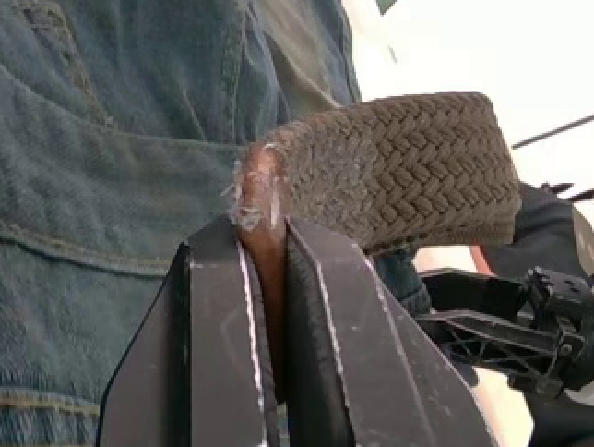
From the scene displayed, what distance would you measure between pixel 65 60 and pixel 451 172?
11.0 cm

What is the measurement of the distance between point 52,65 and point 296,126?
0.093 meters

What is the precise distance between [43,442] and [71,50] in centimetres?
11.5

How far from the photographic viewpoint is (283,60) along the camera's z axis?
36.8cm

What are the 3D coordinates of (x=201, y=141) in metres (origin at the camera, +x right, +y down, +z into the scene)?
(-0.034, -0.029, 0.257)

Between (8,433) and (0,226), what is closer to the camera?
(8,433)

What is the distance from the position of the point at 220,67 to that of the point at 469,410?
234mm

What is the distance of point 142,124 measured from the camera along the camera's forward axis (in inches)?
8.94

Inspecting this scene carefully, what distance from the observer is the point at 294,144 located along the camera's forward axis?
12.6cm

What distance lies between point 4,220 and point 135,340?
3.71 inches

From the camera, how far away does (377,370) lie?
67 millimetres

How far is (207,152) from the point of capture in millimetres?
254

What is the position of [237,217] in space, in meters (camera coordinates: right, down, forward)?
(-0.008, -0.001, 0.092)

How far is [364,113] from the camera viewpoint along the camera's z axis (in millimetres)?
140

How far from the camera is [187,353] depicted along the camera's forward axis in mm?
68

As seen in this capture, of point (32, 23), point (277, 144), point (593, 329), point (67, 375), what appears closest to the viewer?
point (277, 144)

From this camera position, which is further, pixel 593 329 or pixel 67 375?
pixel 593 329

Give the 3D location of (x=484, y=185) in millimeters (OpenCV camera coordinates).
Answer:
(39, -8, 159)

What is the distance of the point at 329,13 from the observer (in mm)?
513

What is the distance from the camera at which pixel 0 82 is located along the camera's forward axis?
6.44 inches

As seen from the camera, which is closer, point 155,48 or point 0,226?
point 0,226

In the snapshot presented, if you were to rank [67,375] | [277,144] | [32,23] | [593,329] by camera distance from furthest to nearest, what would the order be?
[593,329] > [32,23] > [67,375] > [277,144]
